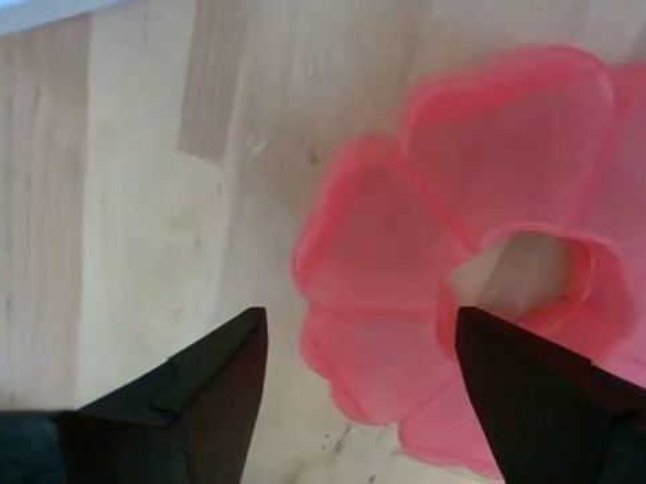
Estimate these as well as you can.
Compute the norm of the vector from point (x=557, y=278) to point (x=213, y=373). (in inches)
Best guess: 4.3 inches.

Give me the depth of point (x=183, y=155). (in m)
The camera is 0.135 meters from point (x=183, y=155).

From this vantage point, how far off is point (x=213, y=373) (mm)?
Somewhere near 67 millimeters.

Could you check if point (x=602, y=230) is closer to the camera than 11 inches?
yes

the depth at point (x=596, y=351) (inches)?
The camera is 5.1 inches from point (x=596, y=351).

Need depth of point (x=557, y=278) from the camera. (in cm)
Its depth is about 13.2 centimeters.

